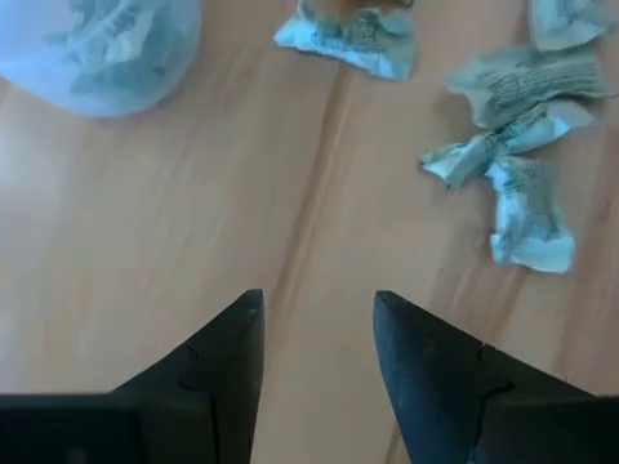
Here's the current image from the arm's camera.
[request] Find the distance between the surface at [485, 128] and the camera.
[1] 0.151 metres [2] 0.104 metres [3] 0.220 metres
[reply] [1]
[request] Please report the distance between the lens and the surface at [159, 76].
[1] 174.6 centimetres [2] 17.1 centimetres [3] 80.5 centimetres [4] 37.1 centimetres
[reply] [2]
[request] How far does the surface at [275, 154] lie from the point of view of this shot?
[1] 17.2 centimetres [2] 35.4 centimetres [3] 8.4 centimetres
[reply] [1]
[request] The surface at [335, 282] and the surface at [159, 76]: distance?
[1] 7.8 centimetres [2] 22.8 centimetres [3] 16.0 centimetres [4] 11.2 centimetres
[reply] [4]
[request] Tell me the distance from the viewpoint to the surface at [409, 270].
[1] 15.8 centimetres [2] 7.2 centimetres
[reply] [1]
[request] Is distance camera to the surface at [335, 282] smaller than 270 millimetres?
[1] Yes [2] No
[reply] [1]
